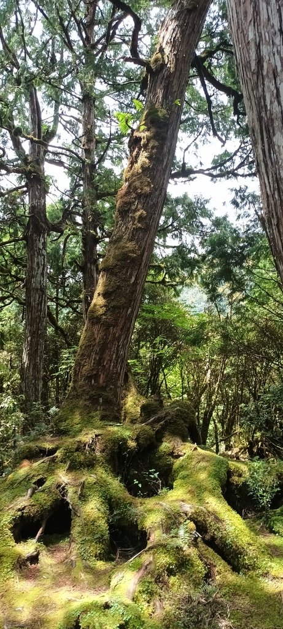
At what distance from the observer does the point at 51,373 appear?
930 centimetres

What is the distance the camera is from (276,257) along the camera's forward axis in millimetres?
1309

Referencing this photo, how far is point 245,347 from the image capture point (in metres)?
6.69

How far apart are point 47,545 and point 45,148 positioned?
7.16m

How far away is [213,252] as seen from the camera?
7.10 m

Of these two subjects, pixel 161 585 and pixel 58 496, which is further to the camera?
pixel 58 496

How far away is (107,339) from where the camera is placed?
377 centimetres

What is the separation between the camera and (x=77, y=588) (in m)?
2.12

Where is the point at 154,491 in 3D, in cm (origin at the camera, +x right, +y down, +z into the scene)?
(12, 159, 329)

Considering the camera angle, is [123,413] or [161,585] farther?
[123,413]

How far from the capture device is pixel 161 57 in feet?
14.3

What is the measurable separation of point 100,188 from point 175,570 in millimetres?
7333

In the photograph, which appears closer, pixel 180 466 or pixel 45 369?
pixel 180 466

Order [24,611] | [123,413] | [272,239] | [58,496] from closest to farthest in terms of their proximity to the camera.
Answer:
[272,239], [24,611], [58,496], [123,413]

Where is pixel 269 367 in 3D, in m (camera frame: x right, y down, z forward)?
(2.34, 0.97, 6.72)

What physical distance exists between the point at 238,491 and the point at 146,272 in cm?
239

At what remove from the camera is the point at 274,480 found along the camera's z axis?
3.45 meters

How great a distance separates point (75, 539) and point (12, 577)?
44 centimetres

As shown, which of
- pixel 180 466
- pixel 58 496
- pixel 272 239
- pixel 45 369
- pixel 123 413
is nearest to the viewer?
pixel 272 239

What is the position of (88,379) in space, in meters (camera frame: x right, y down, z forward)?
(-0.53, 0.66, 3.69)

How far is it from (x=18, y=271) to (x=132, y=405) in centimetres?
643

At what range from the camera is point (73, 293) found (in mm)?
10148

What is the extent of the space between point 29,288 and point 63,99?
4126mm
